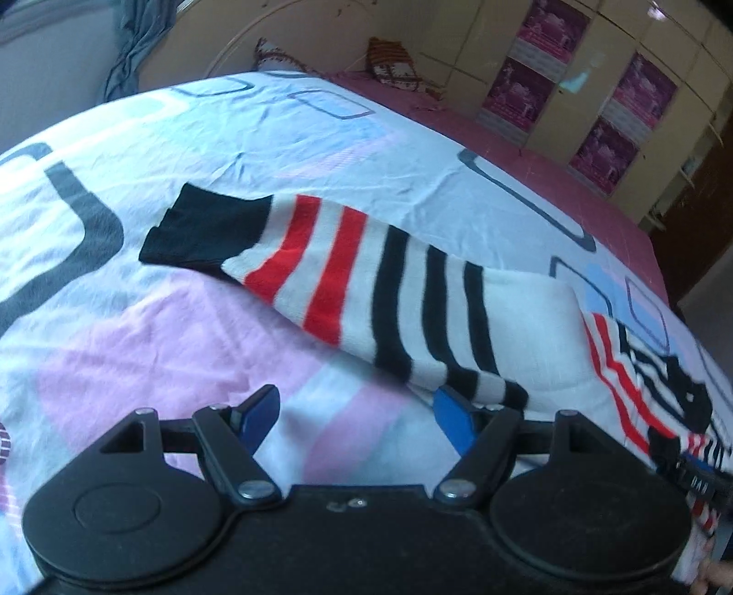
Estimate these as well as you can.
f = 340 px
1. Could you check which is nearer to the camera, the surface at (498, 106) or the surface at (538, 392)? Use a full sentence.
Out of the surface at (498, 106) and the surface at (538, 392), closest to the camera is the surface at (538, 392).
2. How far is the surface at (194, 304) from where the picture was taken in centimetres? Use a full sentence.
The surface at (194, 304) appears at a camera distance of 15.7 cm.
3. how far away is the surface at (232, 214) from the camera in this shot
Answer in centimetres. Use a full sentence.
Seen from the camera, the surface at (232, 214) lies at a depth of 19.6 cm.
